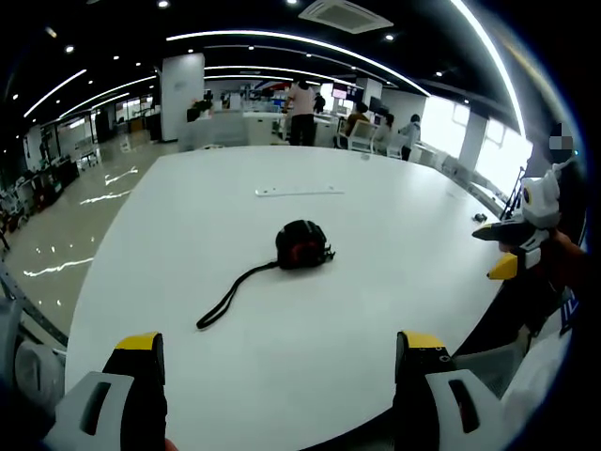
Prompt: What distance separates the surface at (129, 144) from the camera? Reply in plain English.
Response: It's 141.1 inches away.

Prompt: What distance separates the surface at (423, 174) from the camera? Reply in plain English.
Response: It's 46.9 inches away.

Prompt: What distance separates the surface at (251, 109) from the camera? Reply in plain English.
Response: It's 184.8 inches away.

Prompt: What distance separates the surface at (434, 256) from the camera? Reply in plain English.
Response: It's 17.4 inches away.

Prompt: What distance separates the surface at (128, 324) from the camera? Reply in plain English.
Response: It's 8.9 inches away.

